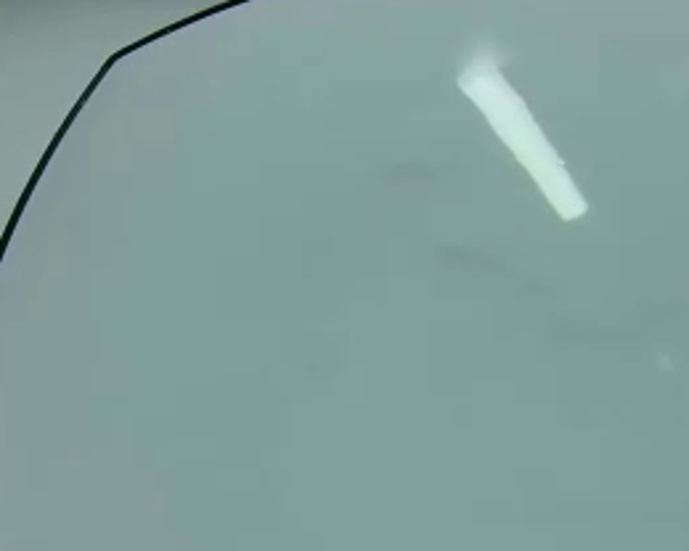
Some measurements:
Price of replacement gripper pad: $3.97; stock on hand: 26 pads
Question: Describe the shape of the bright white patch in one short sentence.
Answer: It is a long, narrow, straight strip.

Question: Is the spot at (552, 311) farther from the camera than the spot at (480, 499), or is it the other way around?
Answer: Of the spot at (552, 311) and the spot at (480, 499), the more remote from the camera is the spot at (552, 311).

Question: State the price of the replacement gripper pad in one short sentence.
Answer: The replacement gripper pad costs $3.97.

Question: Tell me the distance from the viewpoint to the spot at (592, 96). No need to be exact.
Answer: The spot at (592, 96) lies at roughly 21 cm from the camera.

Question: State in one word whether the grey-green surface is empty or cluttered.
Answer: Empty

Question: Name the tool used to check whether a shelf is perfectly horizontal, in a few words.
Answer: A spirit level

Question: What's the camera depth reading for the spot at (308, 337)? No need to be exact.
Answer: The spot at (308, 337) is at a depth of 18 cm.

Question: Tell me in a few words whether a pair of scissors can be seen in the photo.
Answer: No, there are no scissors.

